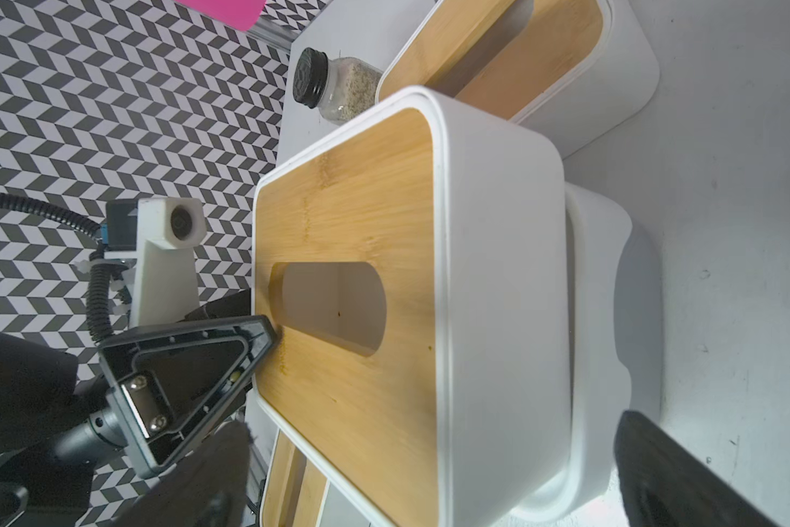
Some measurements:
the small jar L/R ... Left
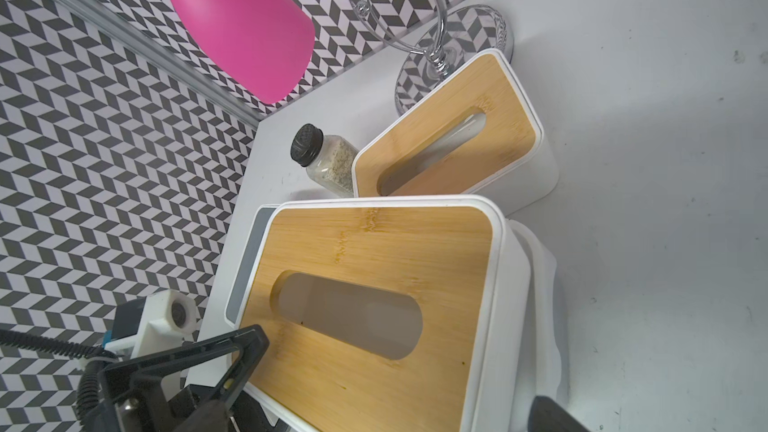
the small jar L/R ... Left
